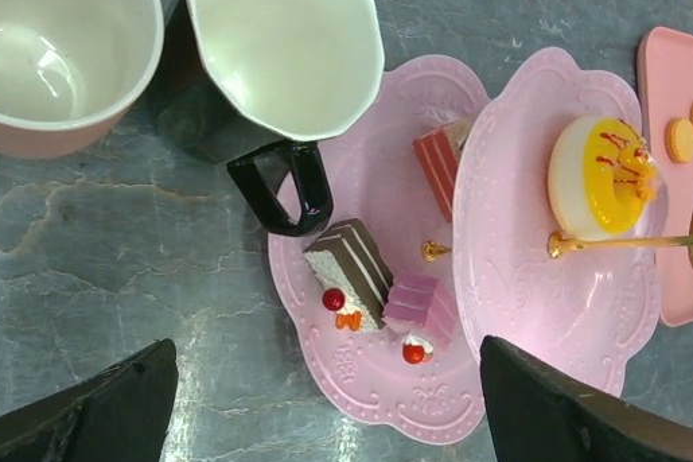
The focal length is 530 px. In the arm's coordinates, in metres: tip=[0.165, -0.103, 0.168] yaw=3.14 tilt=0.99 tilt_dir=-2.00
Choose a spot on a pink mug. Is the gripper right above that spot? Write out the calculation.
Pink mug: at (27, 57)
Going straight down, the gripper lands at: (170, 324)
Gap right in the picture ≈ -0.068 m
Gap up in the picture ≈ 0.128 m
Picture right, in the arm's axes = (cos(yaw), sin(yaw)) = (cos(3.14), sin(3.14)) = (-1.000, 0.002)
Picture up, in the arm's axes = (-sin(yaw), cos(yaw)) = (-0.002, -1.000)
Move = gap right × picture right + gap up × picture up = -0.068 × (-1.000, 0.002) + 0.128 × (-0.002, -1.000) = (0.068, -0.128) m
Goal = tip + move = (0.165, -0.103) + (0.068, -0.128) = (0.233, -0.231) m
Distance to move = √(0.068² + (-0.128)²) = 0.145 m
Lined up (within 0.02 m)? 0.145 ≥ 0.02, so no
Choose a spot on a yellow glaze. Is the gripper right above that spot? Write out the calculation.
Yellow glaze: at (619, 171)
Going straight down, the gripper lands at: (170, 324)
Gap right in the picture ≈ 0.193 m
Gap up in the picture ≈ 0.078 m
Picture right, in the arm's axes = (cos(yaw), sin(yaw)) = (cos(3.14), sin(3.14)) = (-1.000, 0.002)
Picture up, in the arm's axes = (-sin(yaw), cos(yaw)) = (-0.002, -1.000)
Move = gap right × picture right + gap up × picture up = 0.193 × (-1.000, 0.002) + 0.078 × (-0.002, -1.000) = (-0.193, -0.078) m
Goal = tip + move = (0.165, -0.103) + (-0.193, -0.078) = (-0.028, -0.181) m
Distance to move = √((-0.193)² + (-0.078)²) = 0.208 m
Lined up (within 0.02 m)? 0.208 ≥ 0.02, so no
